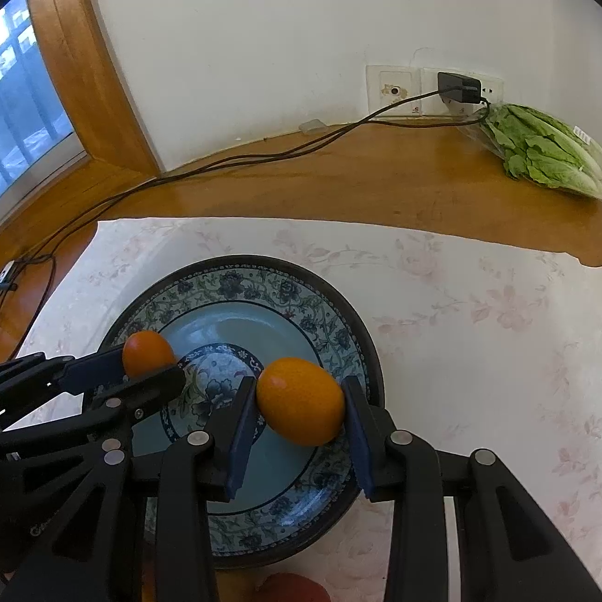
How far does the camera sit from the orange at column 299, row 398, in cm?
10 cm.
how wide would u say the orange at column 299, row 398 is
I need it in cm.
4 cm.
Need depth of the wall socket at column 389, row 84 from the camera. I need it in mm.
310 mm.
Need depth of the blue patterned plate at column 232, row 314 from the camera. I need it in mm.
172 mm.
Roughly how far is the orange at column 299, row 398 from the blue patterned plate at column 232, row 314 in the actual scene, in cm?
9 cm.
